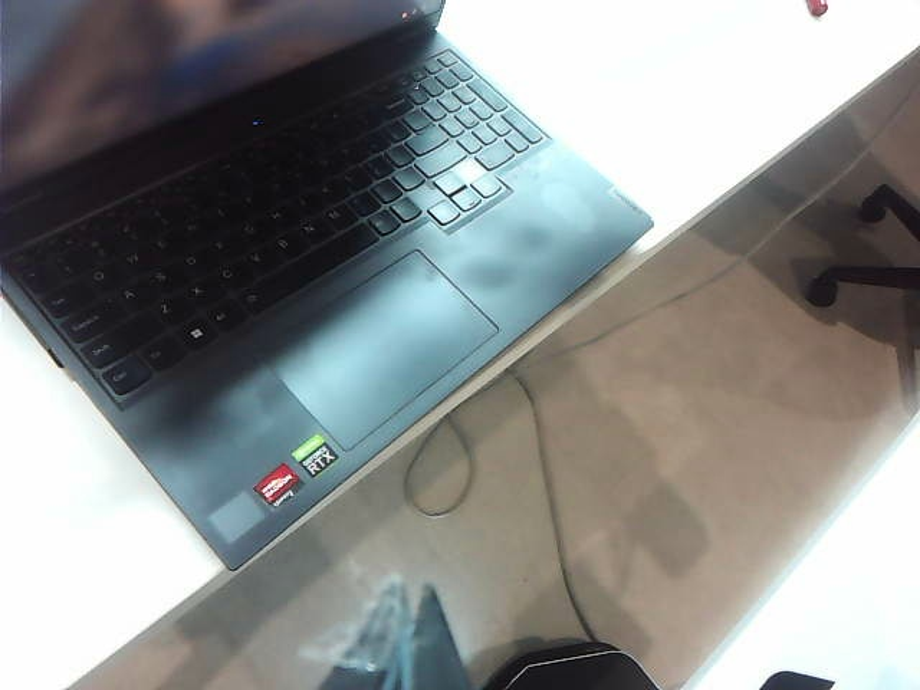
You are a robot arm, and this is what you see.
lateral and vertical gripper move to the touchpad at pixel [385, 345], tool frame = left by 4 centimetres, down by 10 centimetres
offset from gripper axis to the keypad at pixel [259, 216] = left by 12 centimetres, down by 4 centimetres
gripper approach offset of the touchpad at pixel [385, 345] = 26 centimetres
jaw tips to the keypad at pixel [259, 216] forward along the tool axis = 32 centimetres
